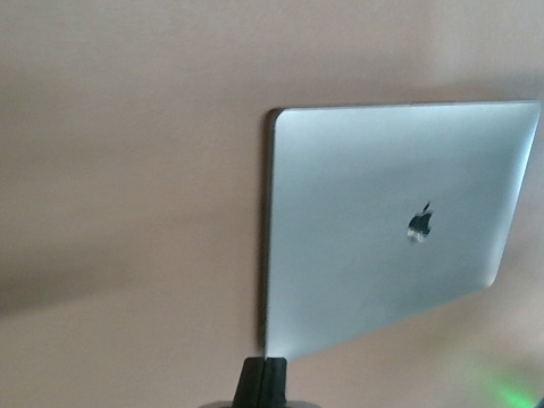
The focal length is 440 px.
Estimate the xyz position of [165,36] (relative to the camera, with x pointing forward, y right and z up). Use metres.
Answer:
(0.249, -0.059, 0.092)

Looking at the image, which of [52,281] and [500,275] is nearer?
[52,281]

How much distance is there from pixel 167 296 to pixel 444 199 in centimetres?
26.4

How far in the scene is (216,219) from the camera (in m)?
0.303

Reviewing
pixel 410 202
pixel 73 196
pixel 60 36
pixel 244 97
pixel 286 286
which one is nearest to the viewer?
pixel 60 36

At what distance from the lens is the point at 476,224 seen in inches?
17.63

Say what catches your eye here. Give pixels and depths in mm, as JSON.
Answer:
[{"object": "laptop lid", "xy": [381, 223], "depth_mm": 374}]

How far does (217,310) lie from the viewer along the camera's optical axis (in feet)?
1.079

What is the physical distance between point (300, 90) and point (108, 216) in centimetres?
14.9

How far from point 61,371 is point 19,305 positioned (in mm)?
56

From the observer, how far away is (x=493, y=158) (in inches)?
16.65

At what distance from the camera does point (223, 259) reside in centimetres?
31.7

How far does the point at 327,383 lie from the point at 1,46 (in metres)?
0.375

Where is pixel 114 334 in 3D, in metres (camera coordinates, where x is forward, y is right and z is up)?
(0.293, -0.104, -0.087)

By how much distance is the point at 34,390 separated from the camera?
27.9 cm

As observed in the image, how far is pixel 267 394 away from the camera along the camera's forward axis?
0.130 meters

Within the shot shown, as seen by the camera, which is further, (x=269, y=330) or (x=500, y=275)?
(x=500, y=275)

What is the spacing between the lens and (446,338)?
0.510m
